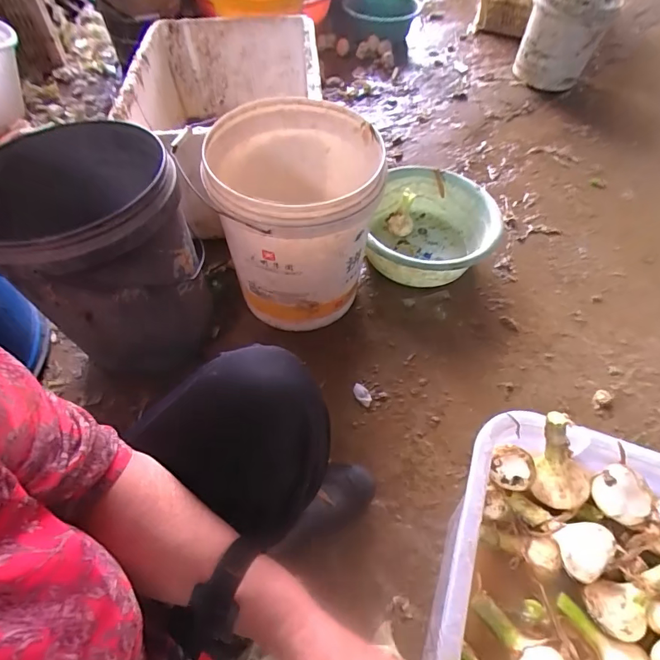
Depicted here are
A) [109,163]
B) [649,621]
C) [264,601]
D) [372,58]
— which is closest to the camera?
[264,601]

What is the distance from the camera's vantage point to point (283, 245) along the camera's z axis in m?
0.688

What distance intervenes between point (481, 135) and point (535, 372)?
894 millimetres

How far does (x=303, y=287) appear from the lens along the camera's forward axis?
806 mm

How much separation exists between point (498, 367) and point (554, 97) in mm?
1153

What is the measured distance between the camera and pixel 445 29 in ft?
6.223

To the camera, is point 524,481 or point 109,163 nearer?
point 524,481

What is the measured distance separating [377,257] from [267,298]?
0.901 ft

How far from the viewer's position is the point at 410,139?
1.399m

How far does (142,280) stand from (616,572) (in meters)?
0.718

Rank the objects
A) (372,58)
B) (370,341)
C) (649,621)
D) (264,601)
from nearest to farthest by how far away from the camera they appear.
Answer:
1. (264,601)
2. (649,621)
3. (370,341)
4. (372,58)

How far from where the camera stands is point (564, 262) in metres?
1.079

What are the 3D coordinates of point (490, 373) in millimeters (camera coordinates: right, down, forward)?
(331, 90, 888)

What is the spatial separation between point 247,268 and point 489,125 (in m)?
1.110

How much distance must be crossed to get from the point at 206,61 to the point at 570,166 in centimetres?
115.5

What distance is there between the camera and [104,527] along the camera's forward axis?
12.27 inches

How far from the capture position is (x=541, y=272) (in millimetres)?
1063

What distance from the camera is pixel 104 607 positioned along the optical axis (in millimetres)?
256

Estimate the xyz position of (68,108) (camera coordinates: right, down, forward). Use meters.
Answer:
(-0.922, -0.782, 1.518)

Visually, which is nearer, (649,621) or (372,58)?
(649,621)

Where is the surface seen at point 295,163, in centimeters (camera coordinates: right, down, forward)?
(-7.3, -34.9, 90.3)

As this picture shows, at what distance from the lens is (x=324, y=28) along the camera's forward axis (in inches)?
70.95

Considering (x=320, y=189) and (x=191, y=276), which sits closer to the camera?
(x=191, y=276)
